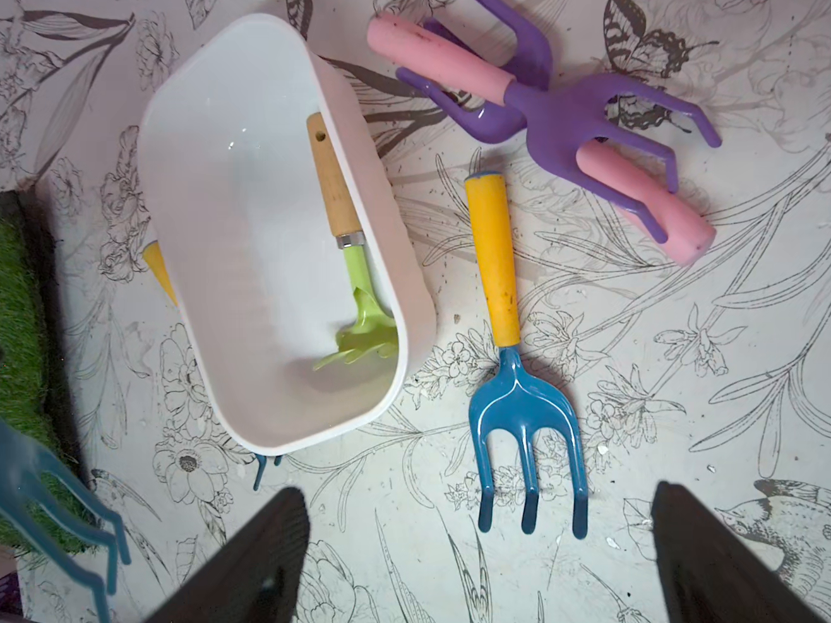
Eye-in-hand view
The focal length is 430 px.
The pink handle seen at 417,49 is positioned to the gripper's left.
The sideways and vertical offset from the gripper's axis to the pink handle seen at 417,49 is 4 cm left and 8 cm up.
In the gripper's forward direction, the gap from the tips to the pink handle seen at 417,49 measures 22 cm.
